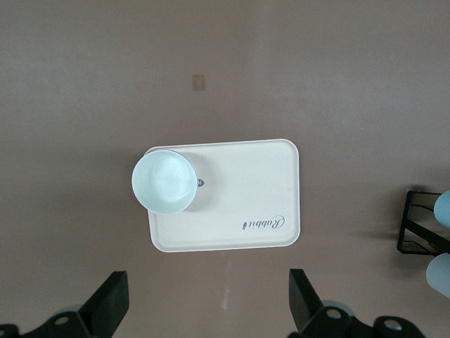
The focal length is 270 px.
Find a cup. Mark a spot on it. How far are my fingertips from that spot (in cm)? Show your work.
Where the fingertips would meet: at (210, 275), depth ~ 16.4 cm
Cup: at (166, 182), depth ~ 53.9 cm
Ahead = object depth - fingertip depth = 53.9 - 16.4 = 37.5 cm
Right of the fingertips ~ -11.0 cm
Down from the fingertips ~ -4.1 cm
Total distance = sqrt(ahead**2 + right**2 + down**2) = sqrt(37.5**2 + (-11.0)**2 + (-4.1)**2) = 39.3 cm
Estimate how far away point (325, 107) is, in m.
0.522
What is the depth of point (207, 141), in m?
0.538
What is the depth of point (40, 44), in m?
0.515
